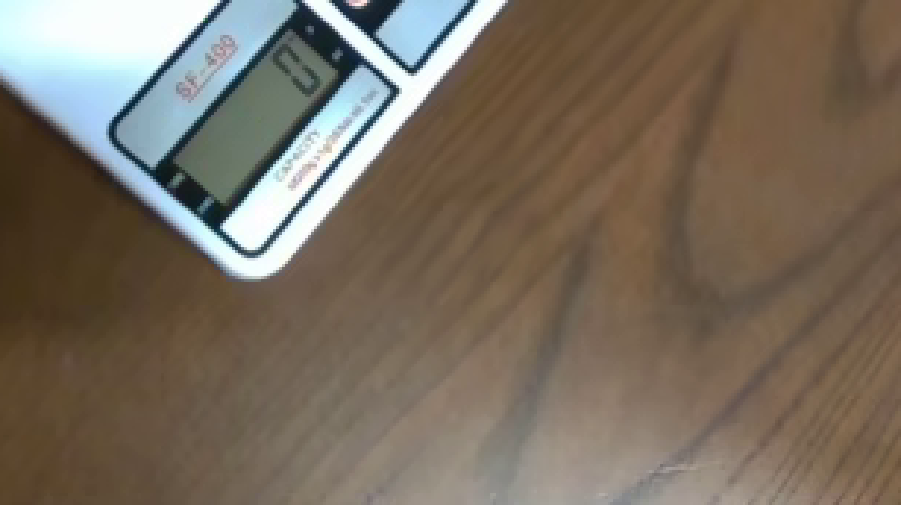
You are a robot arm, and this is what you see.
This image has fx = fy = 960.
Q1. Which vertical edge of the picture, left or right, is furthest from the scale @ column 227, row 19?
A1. right

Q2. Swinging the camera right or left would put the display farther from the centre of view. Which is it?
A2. right

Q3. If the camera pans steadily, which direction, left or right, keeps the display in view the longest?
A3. left

